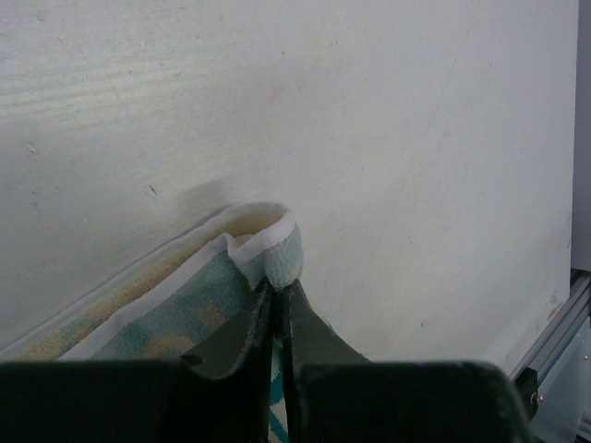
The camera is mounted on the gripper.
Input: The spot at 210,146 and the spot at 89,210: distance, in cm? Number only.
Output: 5.4
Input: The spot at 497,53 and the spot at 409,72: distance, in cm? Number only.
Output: 11.1
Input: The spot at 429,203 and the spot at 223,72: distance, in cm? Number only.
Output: 17.2
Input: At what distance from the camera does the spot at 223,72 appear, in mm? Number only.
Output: 155
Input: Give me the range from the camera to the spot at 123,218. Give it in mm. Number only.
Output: 141
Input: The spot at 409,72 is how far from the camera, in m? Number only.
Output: 0.225
